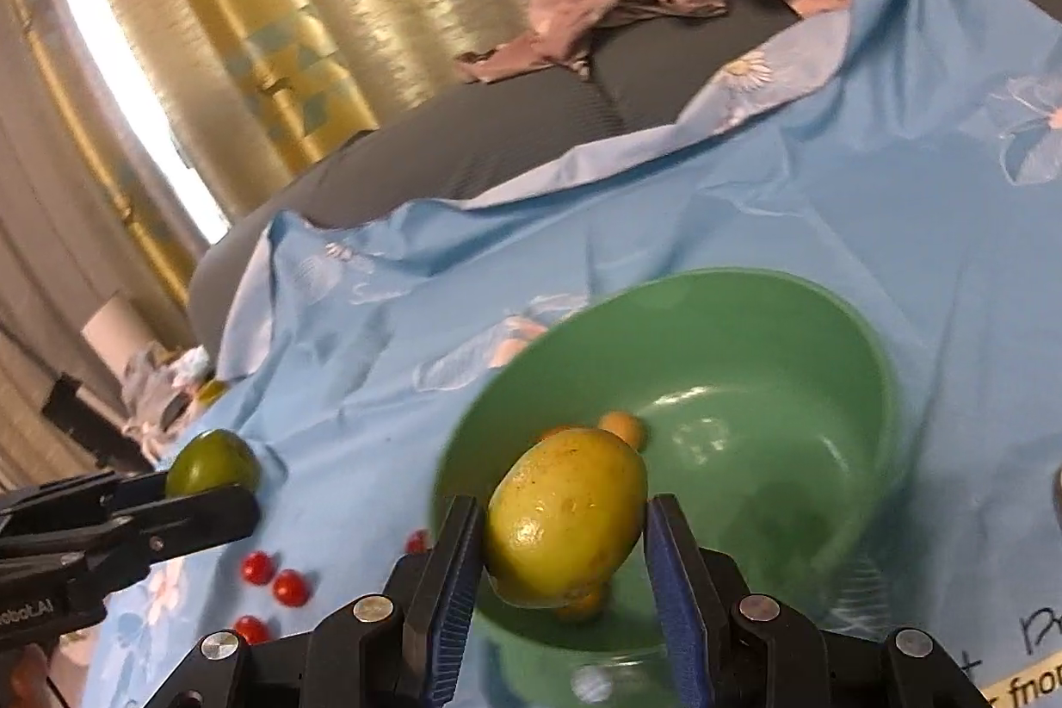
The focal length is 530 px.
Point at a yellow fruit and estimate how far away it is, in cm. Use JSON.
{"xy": [567, 513], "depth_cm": 10.7}
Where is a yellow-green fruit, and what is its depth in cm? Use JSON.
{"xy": [218, 459], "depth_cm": 14.6}
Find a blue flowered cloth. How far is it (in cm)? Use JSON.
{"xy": [949, 156], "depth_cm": 38.5}
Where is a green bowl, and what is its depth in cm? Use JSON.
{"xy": [758, 385], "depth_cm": 27.3}
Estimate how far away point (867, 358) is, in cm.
18.3
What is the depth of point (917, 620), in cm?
16.2
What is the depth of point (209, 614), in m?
0.318
